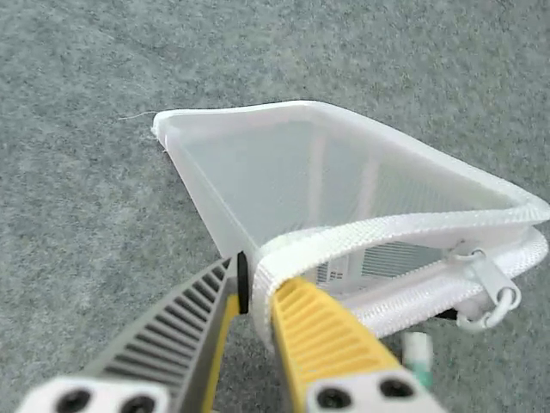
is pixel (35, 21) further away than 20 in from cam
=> no
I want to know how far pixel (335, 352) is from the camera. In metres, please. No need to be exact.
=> 0.09 m
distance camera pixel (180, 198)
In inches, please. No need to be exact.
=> 10 in
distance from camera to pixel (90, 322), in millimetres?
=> 242 mm
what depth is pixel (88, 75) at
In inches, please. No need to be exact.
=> 10 in
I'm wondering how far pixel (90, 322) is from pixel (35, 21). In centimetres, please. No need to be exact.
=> 19 cm
